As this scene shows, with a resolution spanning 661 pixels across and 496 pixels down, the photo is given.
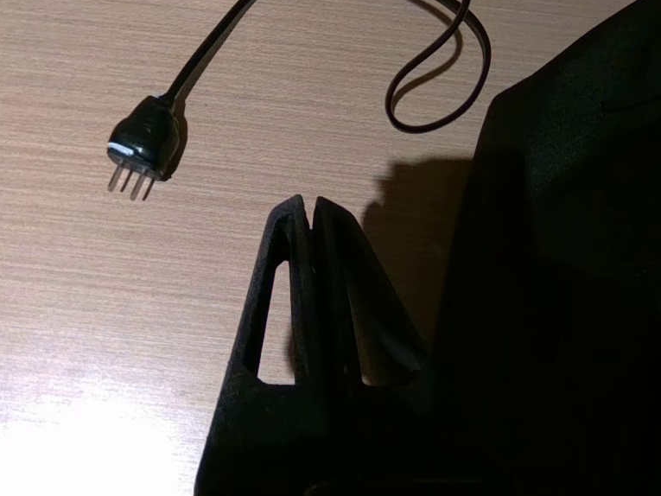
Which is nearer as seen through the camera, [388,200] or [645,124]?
[645,124]

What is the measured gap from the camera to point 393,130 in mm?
344

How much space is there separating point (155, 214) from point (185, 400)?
0.345ft

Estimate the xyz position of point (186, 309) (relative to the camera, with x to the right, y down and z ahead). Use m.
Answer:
(-0.082, 0.035, 0.306)

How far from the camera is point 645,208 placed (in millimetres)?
202

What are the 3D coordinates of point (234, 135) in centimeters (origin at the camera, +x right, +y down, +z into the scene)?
(-5.8, -6.7, 32.5)

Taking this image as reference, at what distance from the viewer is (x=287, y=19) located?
0.34m

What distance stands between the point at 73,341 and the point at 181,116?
0.14m

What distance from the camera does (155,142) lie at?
0.29 m

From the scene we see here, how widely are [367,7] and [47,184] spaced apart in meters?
0.22

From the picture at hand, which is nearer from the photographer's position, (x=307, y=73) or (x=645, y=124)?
(x=645, y=124)

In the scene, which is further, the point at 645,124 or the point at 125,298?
the point at 125,298

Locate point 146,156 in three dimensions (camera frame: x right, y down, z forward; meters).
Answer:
(-0.100, -0.049, 0.291)

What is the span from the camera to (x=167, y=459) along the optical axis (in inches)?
11.52

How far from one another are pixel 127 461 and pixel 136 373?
0.05 m

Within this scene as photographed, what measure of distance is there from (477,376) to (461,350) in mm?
24

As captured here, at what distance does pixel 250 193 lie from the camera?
32.2 cm

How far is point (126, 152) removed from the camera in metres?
0.29

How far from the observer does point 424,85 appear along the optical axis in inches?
13.83

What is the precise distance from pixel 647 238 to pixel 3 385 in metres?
0.30

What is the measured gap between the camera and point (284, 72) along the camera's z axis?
13.22 inches
